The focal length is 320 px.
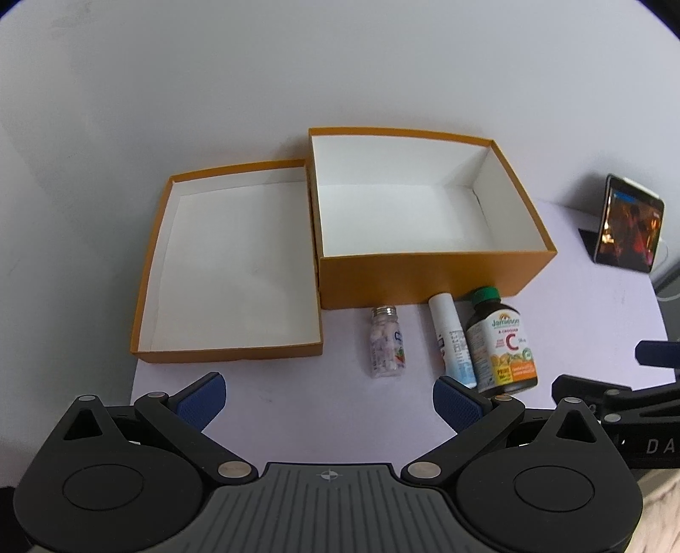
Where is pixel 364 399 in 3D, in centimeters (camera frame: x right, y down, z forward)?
(3.9, 11.6, 35.5)

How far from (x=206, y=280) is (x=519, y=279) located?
1.407ft

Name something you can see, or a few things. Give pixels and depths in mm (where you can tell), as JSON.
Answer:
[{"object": "orange box", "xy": [429, 275], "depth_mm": 350}, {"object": "propped-up tablet", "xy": [628, 226]}, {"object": "white spray tube", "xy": [451, 340], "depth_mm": 359}, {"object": "small clear candy bottle", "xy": [386, 343]}]

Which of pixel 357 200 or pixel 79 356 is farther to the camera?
pixel 79 356

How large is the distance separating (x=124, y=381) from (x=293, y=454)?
78.4 centimetres

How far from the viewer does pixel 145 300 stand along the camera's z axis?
36.5cm

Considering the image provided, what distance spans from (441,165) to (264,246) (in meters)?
0.313

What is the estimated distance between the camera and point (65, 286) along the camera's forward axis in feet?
1.824

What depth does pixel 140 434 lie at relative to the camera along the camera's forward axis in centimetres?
7.9

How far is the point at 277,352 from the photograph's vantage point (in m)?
0.355

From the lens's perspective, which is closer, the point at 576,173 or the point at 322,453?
the point at 322,453

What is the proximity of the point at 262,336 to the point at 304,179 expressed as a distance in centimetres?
27.3

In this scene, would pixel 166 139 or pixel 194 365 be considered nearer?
pixel 194 365

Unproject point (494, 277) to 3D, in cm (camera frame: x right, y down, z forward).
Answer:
(21.1, -2.7, 36.9)

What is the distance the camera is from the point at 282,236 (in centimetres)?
45.0

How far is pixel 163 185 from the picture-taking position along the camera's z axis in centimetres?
52.0

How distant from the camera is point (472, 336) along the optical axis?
0.361m

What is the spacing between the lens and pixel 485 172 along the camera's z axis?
18.08 inches
